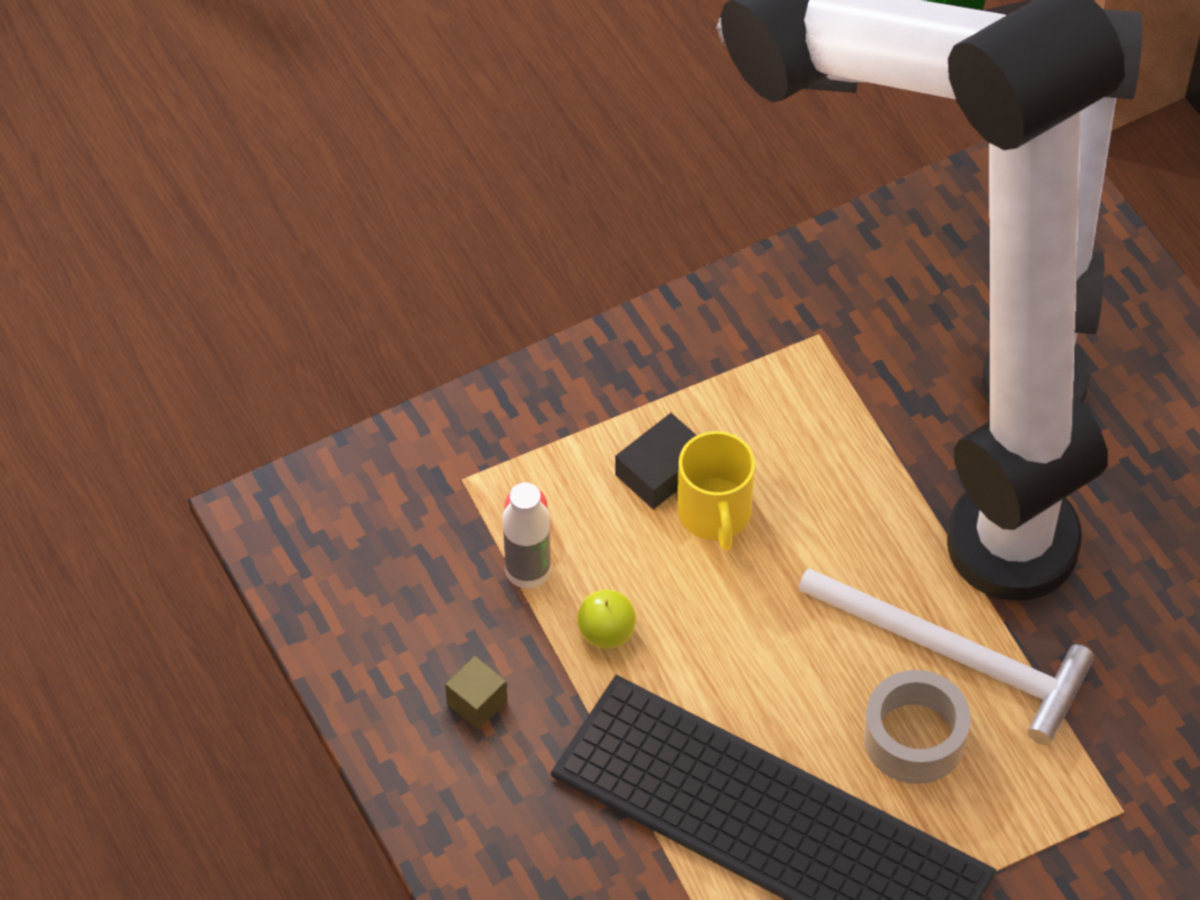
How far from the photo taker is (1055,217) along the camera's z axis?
2834 mm

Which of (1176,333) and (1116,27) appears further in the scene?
(1176,333)

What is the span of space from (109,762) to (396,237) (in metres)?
0.896

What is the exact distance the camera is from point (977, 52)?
2.698m

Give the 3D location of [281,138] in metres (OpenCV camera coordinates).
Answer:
(-0.461, -0.451, 4.517)

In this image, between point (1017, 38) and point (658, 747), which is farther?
point (658, 747)

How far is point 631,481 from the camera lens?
3.316 m

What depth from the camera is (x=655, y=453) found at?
330.9 centimetres

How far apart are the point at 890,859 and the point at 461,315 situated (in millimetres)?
1476

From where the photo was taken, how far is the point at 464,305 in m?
4.354

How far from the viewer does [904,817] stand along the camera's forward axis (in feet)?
10.237

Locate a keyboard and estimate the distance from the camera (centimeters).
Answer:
(754, 808), 311.1 centimeters

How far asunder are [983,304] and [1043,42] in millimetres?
797

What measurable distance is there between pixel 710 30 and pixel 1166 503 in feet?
5.025

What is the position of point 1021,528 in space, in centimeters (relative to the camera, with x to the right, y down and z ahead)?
(43.0, 8.0, 318.6)

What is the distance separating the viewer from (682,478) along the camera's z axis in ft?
10.623

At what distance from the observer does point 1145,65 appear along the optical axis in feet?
14.499

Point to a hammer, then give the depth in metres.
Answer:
(966, 652), 3.195 metres

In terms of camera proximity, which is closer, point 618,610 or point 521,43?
point 618,610
